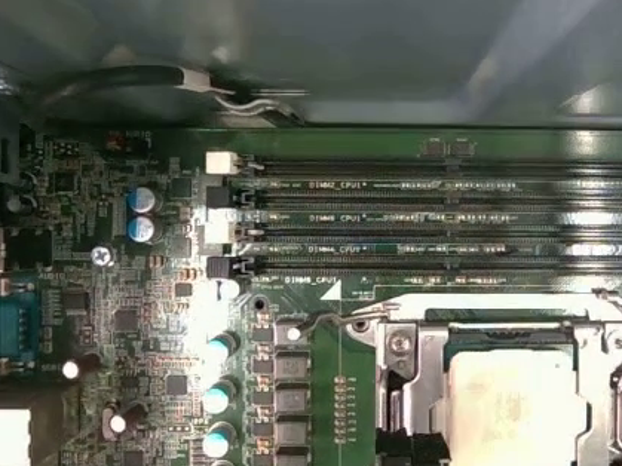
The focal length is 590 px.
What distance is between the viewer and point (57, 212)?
7.85 inches

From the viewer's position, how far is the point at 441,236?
18.7 centimetres

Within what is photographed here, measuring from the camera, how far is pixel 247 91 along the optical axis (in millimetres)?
167

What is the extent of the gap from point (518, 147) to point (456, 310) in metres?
0.057

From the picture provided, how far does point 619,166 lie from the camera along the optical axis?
18.0 centimetres

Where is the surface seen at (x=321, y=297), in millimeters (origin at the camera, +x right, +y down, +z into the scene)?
(4, 21, 192)

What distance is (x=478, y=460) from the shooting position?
0.591 feet

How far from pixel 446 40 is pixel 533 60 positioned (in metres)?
0.022

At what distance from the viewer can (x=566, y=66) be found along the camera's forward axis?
12.3 cm

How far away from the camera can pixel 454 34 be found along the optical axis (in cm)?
10.9

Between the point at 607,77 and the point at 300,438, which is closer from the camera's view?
the point at 607,77

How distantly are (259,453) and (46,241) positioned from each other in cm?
9.7

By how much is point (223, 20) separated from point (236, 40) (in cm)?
1.2

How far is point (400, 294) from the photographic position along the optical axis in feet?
0.620

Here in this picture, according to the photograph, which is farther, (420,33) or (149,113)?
(149,113)

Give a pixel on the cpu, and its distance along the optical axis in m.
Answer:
[514,414], 0.178 m

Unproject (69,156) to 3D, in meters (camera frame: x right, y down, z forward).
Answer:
(-0.078, -0.025, 0.199)

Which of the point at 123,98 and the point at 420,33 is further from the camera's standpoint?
the point at 123,98
